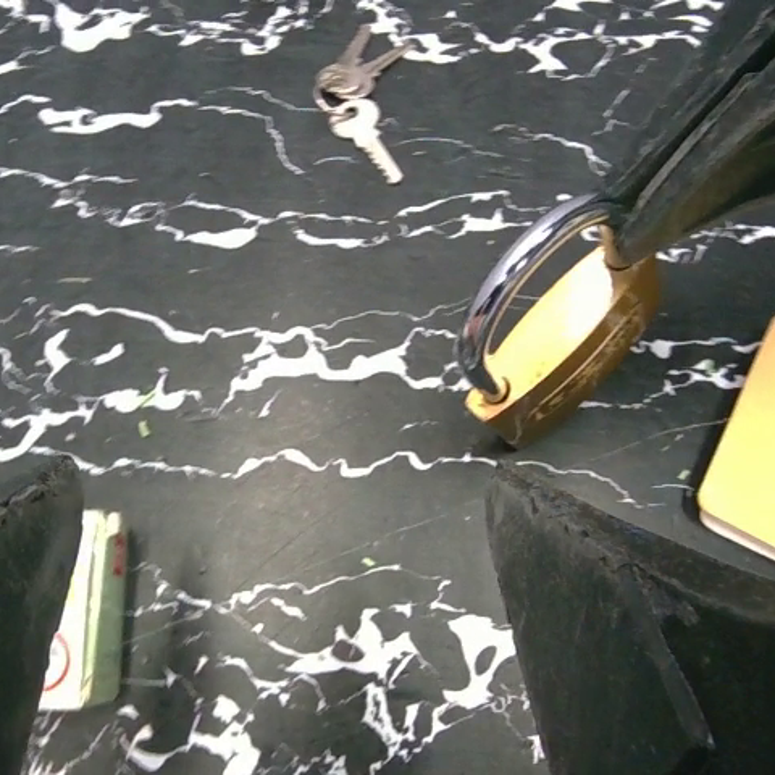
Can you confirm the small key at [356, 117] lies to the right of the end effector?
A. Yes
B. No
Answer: A. Yes
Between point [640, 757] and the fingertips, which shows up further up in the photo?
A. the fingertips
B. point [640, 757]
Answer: A. the fingertips
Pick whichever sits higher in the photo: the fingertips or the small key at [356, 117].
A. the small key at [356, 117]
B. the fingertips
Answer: A. the small key at [356, 117]
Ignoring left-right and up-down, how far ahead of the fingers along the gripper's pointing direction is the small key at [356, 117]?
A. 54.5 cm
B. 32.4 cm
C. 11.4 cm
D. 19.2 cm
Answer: D. 19.2 cm
